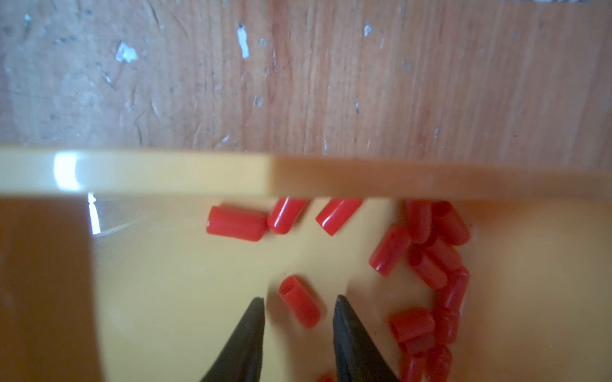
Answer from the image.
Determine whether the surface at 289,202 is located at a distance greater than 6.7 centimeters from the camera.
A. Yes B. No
A
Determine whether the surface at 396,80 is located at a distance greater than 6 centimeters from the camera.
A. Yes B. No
A
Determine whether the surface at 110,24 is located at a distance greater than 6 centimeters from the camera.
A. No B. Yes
B
